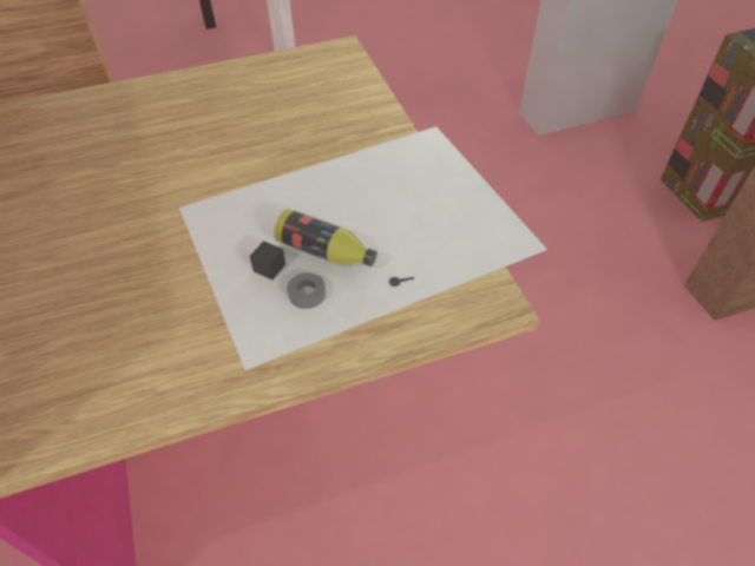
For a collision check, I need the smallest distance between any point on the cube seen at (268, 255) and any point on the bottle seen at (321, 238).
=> approx. 2.3cm
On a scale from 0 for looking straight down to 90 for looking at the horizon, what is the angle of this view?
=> approx. 39°
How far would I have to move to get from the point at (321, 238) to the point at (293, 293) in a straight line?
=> approx. 10.5cm
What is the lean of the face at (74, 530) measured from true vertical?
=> approx. 0°
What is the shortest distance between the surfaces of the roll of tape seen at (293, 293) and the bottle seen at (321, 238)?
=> approx. 3.4cm
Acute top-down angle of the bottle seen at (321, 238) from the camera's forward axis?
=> approx. 62°
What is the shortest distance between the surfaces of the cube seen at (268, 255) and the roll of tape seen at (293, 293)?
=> approx. 3.7cm
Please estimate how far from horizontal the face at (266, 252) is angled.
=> approx. 0°
